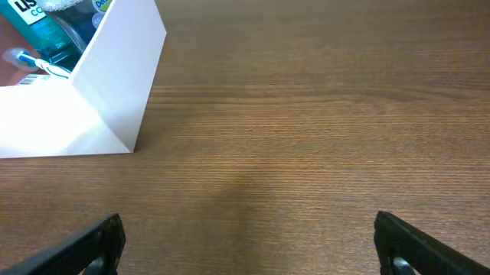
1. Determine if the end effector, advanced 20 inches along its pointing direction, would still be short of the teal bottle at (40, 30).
no
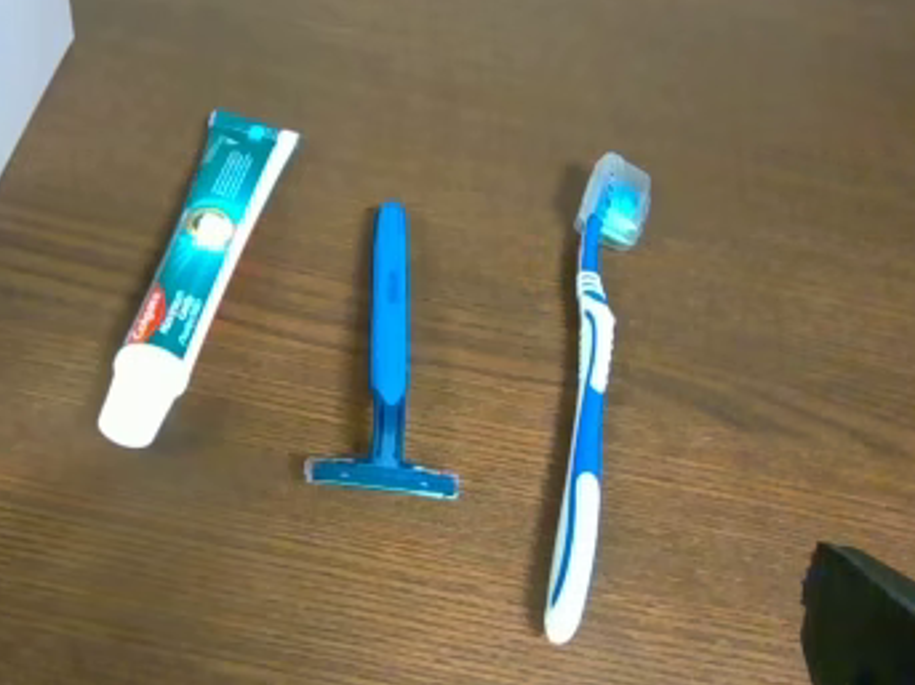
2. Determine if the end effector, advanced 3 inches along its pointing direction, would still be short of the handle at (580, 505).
yes
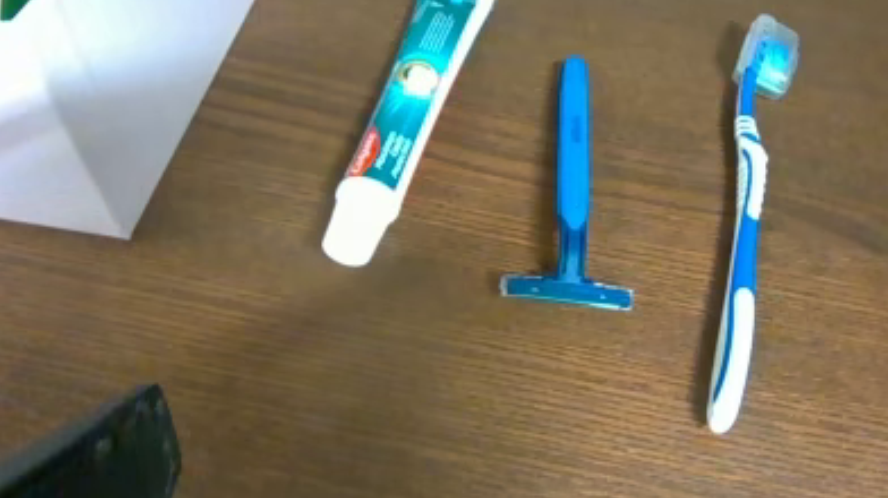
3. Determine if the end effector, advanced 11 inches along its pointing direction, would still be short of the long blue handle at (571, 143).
no
